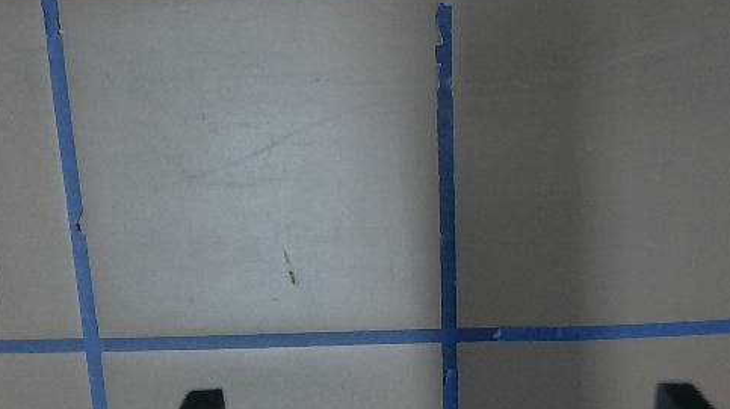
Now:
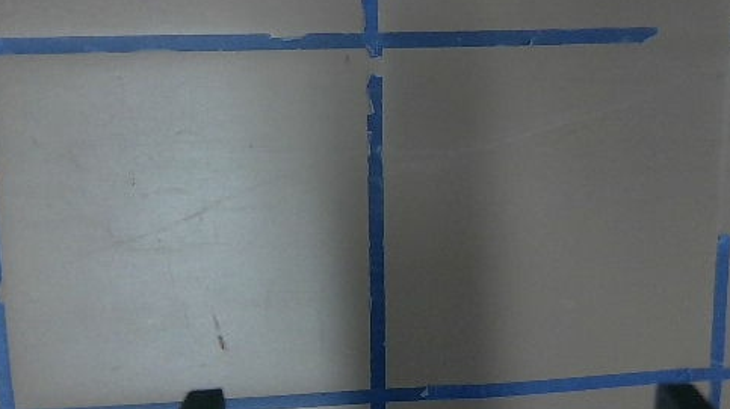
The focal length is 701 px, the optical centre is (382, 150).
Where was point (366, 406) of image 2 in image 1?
[437, 346]
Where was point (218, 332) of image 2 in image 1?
[288, 267]
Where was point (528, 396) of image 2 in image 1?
[607, 340]
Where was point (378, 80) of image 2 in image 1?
[447, 9]
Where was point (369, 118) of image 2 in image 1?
[438, 49]
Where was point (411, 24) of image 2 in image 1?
out of view
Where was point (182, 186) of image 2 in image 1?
[250, 121]
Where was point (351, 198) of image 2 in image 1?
[420, 133]
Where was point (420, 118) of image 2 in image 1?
[492, 48]
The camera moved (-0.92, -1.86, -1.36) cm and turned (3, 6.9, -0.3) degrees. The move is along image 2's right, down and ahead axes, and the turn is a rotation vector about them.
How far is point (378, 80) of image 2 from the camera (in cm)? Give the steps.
In image 1: (447, 9)
Lens distortion: small
With the camera's turn undone = (447, 9) rotated by (-3, -6.9, 0.3) degrees = (363, 47)
Shift in y = 47 - 80 = -33 px
Pixels from centre = 47 - 150 = -103 px
Depth = (focal length * move down - pixels from centre * move ahead) / shift = (701 * (-1.86) - (-103) * (-1.36)) / (-33) = (-1303.86 - 140.08) / (-33) = -1443.94 / (-33) = 43.8 cm
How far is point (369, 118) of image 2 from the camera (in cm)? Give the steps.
In image 1: (438, 49)
Lens distortion: small
With the camera's turn undone = (438, 49) rotated by (-3, -6.9, 0.3) degrees = (354, 87)
Shift in y = 87 - 118 = -31 px
Pixels from centre = 87 - 150 = -63 px
Depth = (focal length * move down - pixels from centre * move ahead) / shift = (701 * (-1.86) - (-63) * (-1.36)) / (-31) = (-1303.86 - 85.68) / (-31) = -1389.54 / (-31) = 44.8 cm
